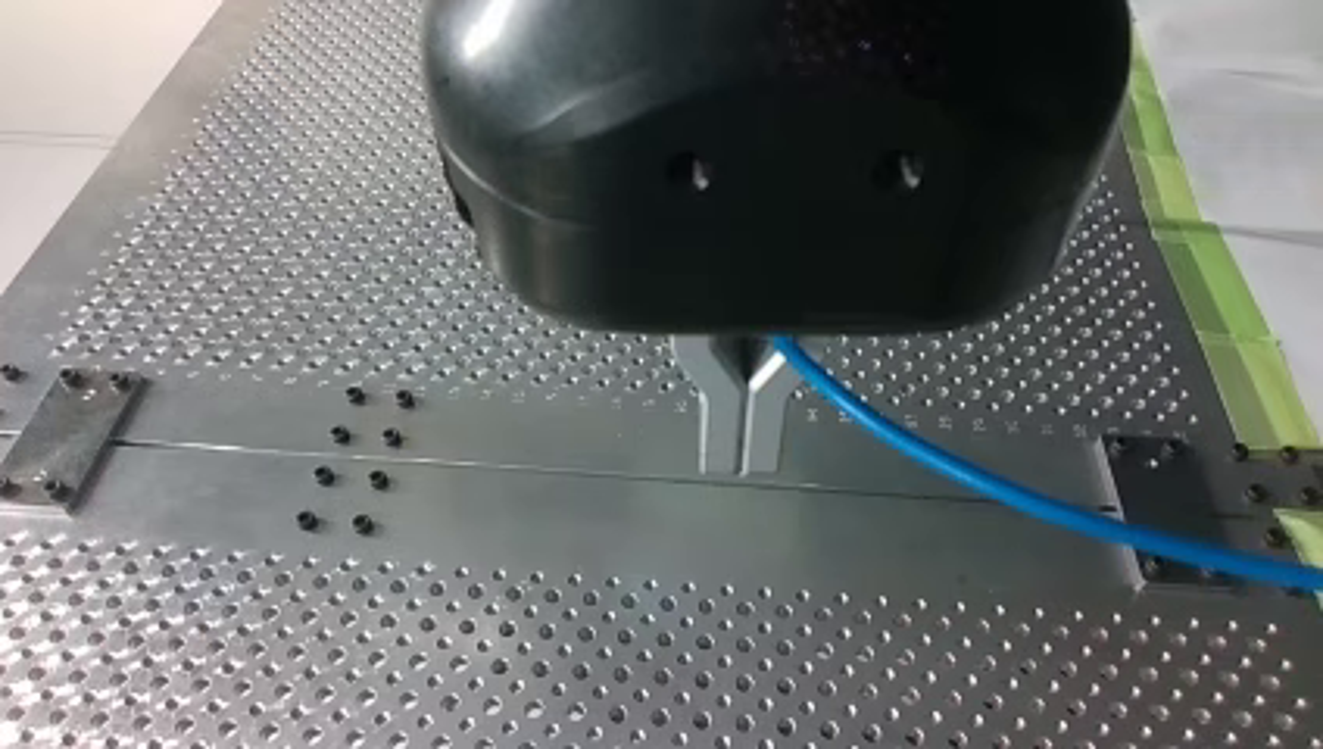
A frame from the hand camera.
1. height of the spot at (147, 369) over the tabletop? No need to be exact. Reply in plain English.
Measured up from the tabletop, the spot at (147, 369) is at 0 millimetres.
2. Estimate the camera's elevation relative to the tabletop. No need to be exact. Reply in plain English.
The camera is 438 millimetres above the tabletop.
